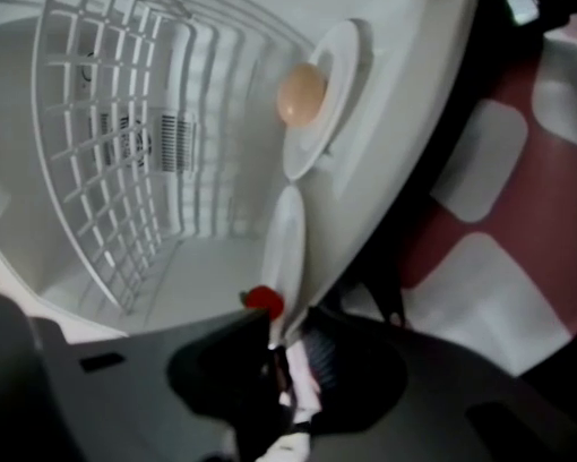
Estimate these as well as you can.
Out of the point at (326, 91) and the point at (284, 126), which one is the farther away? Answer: the point at (284, 126)
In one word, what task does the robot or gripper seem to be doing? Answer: Grasping
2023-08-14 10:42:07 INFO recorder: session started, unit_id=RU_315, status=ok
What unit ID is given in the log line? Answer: RU_315
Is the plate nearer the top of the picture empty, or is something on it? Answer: It has a rounded, pale orange-brown object on it.
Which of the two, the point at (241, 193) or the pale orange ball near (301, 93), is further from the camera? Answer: the point at (241, 193)
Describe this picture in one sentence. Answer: A dark gripper reaches toward a small red object on a white plate, with a rounded pale orange-brown object on another white plate, a white plastic container with a grid-like rack, and a red and white patterned cloth nearby.
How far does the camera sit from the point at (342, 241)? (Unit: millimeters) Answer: approx. 109 mm
